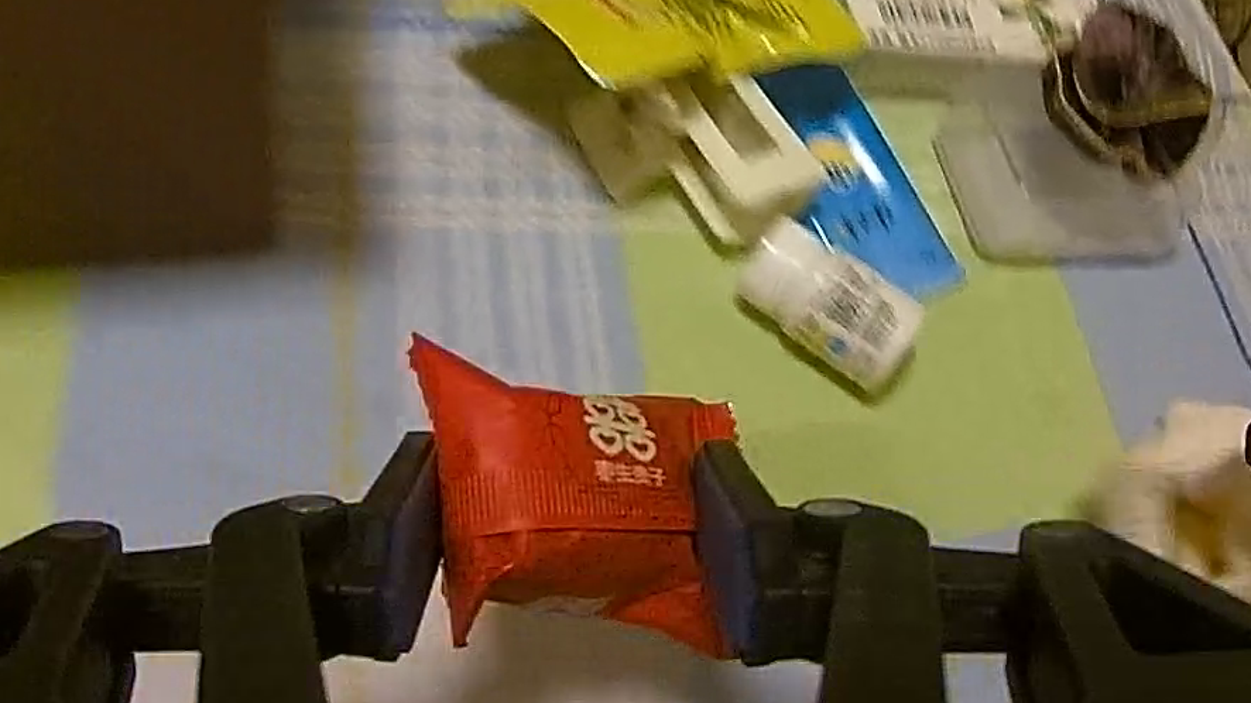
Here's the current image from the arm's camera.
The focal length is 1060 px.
The small white bottle @ (830, 299) is fixed in place; which horizontal direction should the red snack packet @ (565, 491) be shifted to reach it?
right

Vertical direction only, in the image: which way is the small white bottle @ (830, 299) from the red snack packet @ (565, 491), up or down?
up

With the camera as the reference point, is the small white bottle @ (830, 299) farther or closer than the red snack packet @ (565, 491)?
farther

Compared with 10 mm, is the small white bottle @ (830, 299) wider? (Y/N)
Y

